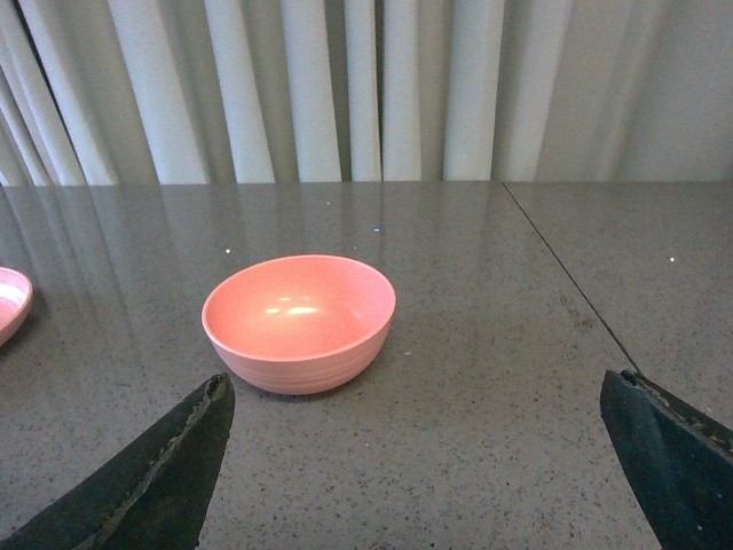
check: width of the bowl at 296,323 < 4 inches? nope
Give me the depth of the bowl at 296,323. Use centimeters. 38.7 centimeters
